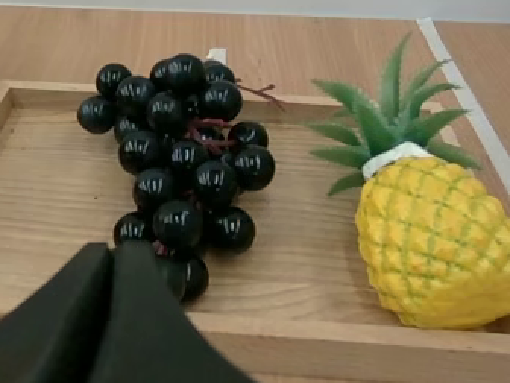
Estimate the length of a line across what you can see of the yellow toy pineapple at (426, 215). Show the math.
True size ≈ 10.3 cm
Opposite edges: (376, 103), (476, 325)
Apparent size = √((476 − 376)² + (325 − 103)²) = 243 px
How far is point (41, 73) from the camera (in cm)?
40.8
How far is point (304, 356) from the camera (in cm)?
22.1
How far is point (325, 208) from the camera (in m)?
0.29
